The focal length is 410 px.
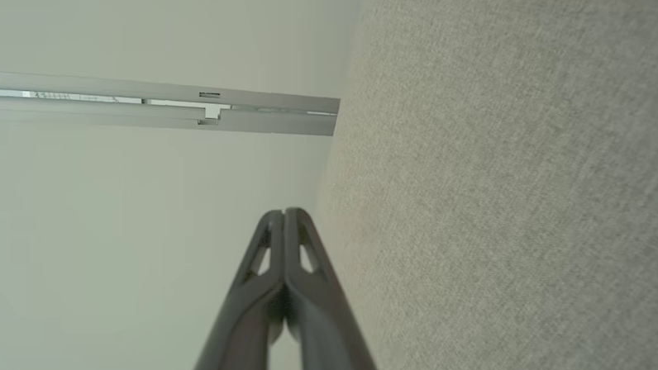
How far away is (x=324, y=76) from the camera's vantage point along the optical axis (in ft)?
2.330

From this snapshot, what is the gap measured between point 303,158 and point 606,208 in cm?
63.7

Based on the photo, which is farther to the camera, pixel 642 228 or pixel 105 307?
pixel 105 307

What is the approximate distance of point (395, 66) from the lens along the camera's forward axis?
0.937 ft

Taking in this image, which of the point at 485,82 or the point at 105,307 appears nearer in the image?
the point at 485,82

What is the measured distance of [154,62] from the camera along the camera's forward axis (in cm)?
62.2

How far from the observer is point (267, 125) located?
716 mm

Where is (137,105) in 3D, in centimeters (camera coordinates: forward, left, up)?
(64.4, 31.7, 13.3)

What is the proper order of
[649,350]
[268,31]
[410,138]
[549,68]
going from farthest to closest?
[268,31], [410,138], [549,68], [649,350]

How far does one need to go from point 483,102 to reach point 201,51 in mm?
539

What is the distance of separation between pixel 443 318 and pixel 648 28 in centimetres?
15.3

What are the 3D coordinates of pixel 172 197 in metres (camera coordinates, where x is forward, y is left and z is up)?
(0.736, 0.294, -0.025)

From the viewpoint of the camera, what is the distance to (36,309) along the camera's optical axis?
2.568ft

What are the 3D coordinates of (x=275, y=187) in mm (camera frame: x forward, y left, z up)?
(782, 103, -7)

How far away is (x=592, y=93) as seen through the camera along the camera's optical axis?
0.508ft

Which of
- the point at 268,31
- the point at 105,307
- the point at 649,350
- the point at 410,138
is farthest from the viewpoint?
the point at 105,307

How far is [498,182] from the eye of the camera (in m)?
0.193

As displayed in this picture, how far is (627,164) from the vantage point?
14.3cm

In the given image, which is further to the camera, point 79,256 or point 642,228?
point 79,256

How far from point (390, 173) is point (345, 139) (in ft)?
0.328

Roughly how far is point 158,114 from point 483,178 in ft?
1.936

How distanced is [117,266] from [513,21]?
0.813 metres

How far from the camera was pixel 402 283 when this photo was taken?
0.865 feet
